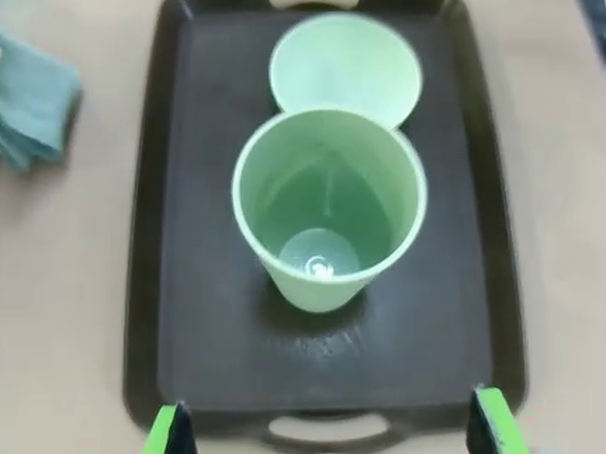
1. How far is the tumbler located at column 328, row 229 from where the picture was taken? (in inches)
15 inches
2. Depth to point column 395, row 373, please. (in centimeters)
36 centimeters
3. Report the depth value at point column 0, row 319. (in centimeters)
37 centimeters
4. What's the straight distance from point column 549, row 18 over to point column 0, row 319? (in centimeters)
60 centimeters
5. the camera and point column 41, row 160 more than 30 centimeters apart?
yes
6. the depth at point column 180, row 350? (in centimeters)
36 centimeters
